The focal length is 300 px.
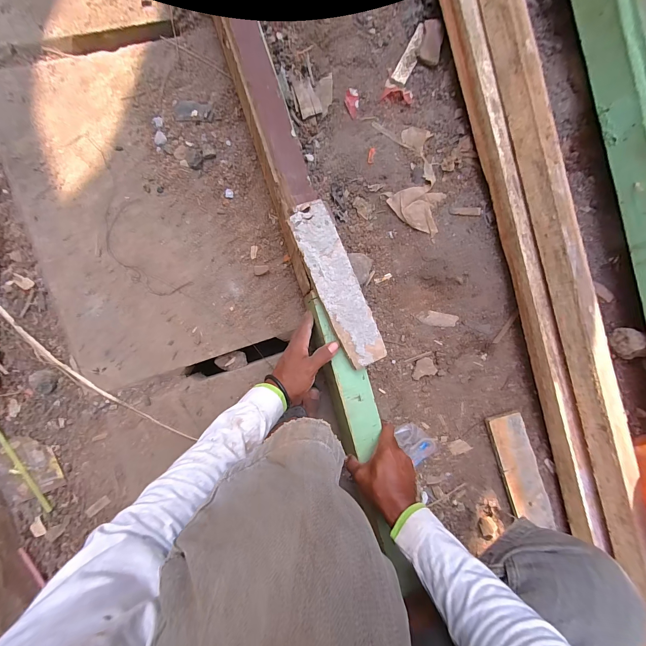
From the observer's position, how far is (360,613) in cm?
12.6

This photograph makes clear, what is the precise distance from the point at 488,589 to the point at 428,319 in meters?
0.417

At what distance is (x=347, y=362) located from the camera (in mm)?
482

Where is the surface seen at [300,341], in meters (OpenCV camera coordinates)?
(-0.035, 0.031, 0.474)

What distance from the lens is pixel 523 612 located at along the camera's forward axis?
28.2 centimetres

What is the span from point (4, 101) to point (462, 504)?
114.0 centimetres

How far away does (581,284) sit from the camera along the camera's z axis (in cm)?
50.6

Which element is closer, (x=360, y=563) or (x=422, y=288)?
(x=360, y=563)

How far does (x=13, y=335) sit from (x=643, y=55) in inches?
46.23

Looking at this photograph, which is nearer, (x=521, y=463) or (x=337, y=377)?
(x=337, y=377)

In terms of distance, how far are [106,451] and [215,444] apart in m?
0.349

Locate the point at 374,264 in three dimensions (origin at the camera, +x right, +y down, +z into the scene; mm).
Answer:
(101, -111, 602)

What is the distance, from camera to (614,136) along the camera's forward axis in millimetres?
547

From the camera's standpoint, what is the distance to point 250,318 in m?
0.580

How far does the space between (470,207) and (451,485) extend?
552mm

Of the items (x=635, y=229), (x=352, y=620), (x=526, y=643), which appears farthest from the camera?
(x=635, y=229)

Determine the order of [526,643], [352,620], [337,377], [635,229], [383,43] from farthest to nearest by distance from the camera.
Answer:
[383,43] → [635,229] → [337,377] → [526,643] → [352,620]

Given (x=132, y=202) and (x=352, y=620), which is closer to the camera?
(x=352, y=620)

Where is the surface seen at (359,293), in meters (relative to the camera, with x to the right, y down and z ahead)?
(0.056, -0.043, 0.472)

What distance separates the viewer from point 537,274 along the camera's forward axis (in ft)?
1.745

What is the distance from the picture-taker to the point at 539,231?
52.1cm

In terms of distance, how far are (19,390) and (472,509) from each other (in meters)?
0.892

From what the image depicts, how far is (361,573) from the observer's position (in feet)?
0.453
